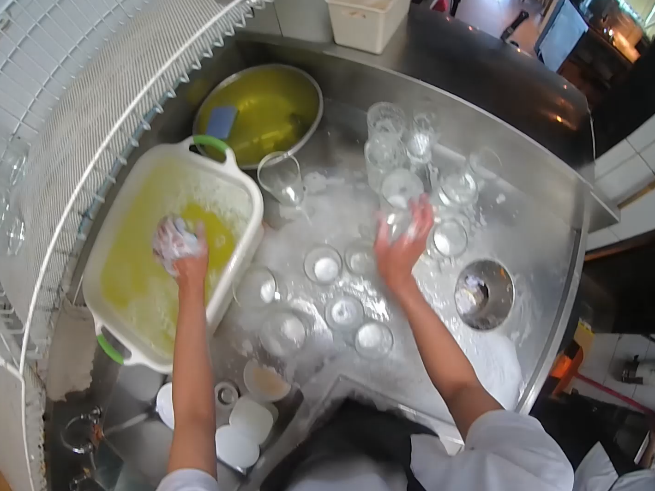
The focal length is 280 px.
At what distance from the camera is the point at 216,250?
1.706ft

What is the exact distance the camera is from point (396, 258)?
447 millimetres

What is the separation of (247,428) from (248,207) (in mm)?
804

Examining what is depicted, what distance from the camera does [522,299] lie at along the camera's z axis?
611mm

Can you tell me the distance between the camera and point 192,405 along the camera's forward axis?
1.098 ft

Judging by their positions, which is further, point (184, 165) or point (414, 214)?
point (184, 165)

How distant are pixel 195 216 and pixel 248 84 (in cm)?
40.2

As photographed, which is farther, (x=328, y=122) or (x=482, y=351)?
(x=328, y=122)

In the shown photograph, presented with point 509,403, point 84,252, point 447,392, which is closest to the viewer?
point 447,392

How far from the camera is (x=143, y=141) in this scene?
544 mm

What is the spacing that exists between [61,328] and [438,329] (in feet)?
2.859

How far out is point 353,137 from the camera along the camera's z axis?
0.848 metres

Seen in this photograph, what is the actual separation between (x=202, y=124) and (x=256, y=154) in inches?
6.82

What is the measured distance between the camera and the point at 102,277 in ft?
1.670

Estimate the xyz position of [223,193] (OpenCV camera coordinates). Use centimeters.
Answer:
(-21.1, -10.6, 54.4)

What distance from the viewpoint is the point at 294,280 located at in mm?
651

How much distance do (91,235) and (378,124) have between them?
748 millimetres

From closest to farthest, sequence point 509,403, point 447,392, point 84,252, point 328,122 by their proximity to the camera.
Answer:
point 447,392
point 84,252
point 509,403
point 328,122

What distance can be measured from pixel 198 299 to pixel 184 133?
45.0 centimetres

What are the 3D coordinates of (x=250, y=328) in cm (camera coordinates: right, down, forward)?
(-17.9, 19.4, 62.2)

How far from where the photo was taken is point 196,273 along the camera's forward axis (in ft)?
1.528

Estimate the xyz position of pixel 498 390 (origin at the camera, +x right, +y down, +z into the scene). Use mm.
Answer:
(451, 370, 565)

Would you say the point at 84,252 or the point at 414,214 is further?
the point at 84,252
